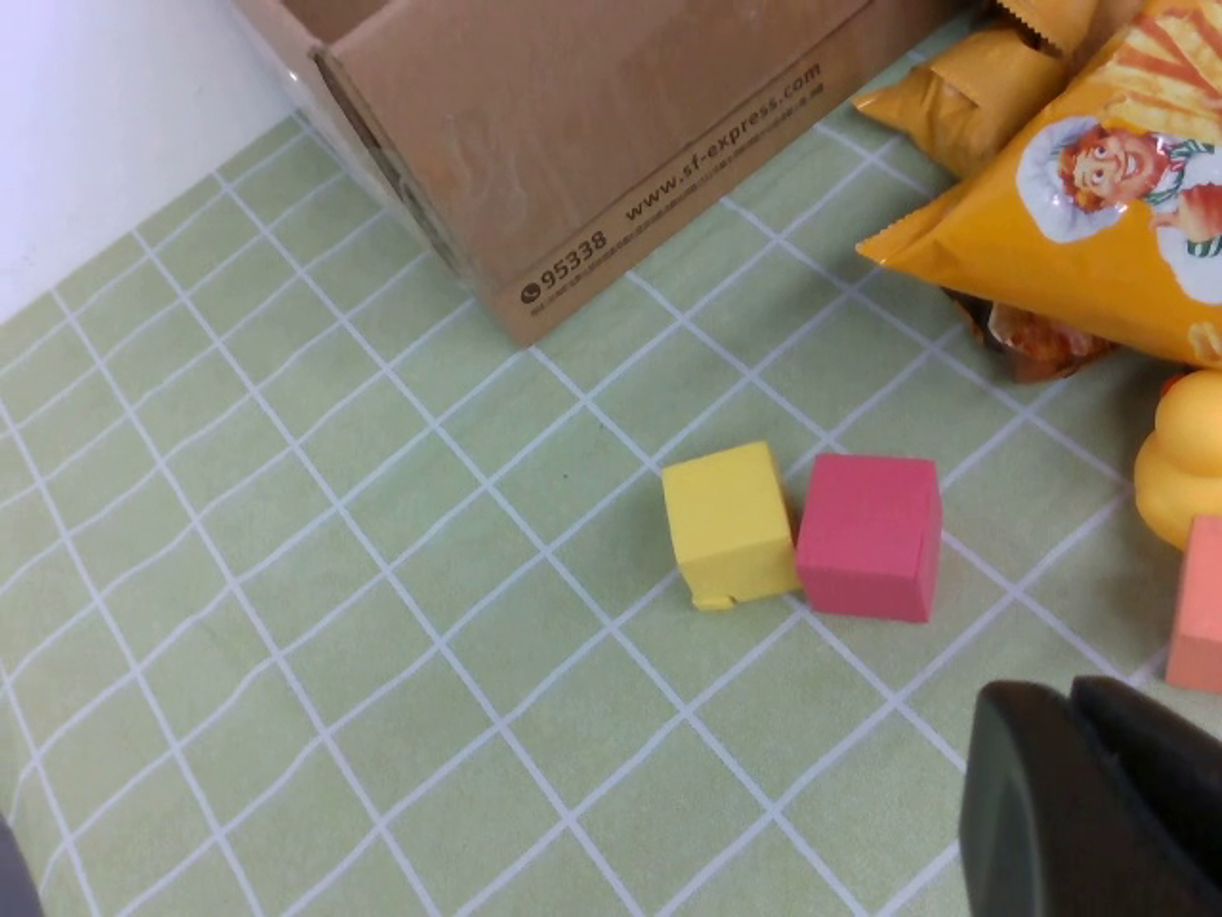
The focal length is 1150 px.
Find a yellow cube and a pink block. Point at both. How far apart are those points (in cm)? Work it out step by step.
Yellow cube: pixel (732, 533), depth ≈ 34.6 cm
Pink block: pixel (871, 520), depth ≈ 33.2 cm
Difference across the image ≈ 3.9 cm
Depth difference = 34.6 - 33.2 = 1.4 cm
Straight-line distance = √(difference across the image² + depth difference²) = √(3.9² + 1.4²) = 4.1 cm
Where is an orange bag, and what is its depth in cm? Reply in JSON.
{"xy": [1089, 224], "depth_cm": 31.3}
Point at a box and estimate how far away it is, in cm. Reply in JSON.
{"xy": [545, 138], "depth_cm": 38.2}
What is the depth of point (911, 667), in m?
0.344
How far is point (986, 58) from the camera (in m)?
0.409
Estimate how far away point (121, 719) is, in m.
0.425
